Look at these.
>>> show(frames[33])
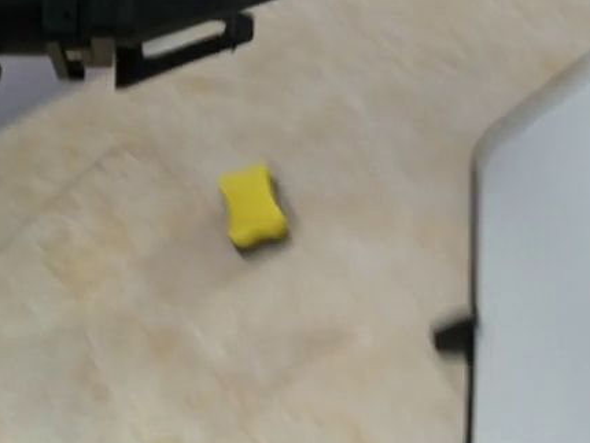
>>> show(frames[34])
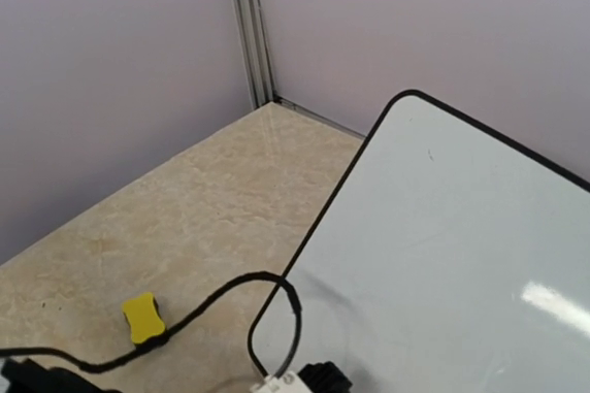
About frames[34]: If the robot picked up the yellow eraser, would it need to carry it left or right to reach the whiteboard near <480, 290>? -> right
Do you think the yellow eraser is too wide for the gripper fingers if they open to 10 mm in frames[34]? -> yes
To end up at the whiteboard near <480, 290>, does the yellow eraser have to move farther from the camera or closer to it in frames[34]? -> closer
